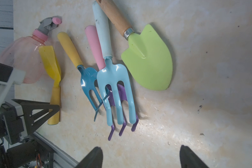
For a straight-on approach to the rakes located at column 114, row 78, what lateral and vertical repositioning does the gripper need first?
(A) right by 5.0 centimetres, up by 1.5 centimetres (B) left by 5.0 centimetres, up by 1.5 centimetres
B
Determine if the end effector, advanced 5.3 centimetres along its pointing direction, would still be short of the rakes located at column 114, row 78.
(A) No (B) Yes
B
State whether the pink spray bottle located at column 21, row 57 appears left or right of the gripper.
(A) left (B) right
A
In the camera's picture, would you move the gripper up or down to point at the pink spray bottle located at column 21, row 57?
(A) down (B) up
B
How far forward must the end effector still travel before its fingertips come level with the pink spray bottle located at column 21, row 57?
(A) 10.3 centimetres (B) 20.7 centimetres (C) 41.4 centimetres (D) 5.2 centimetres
B
